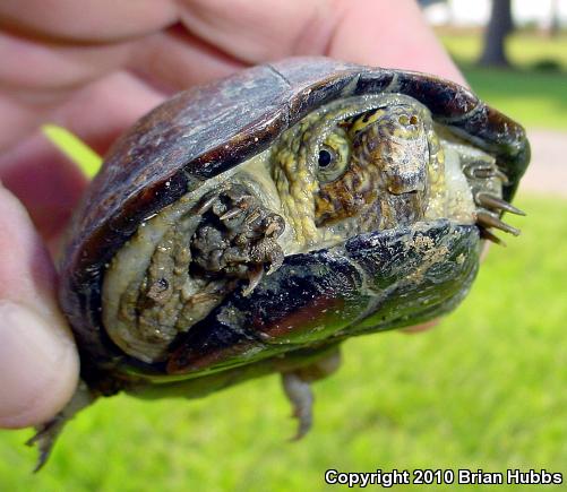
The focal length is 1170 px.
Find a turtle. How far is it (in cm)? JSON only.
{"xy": [281, 227], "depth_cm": 16.0}
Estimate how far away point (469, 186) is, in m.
0.185
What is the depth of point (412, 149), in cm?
16.4
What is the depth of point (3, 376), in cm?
18.0
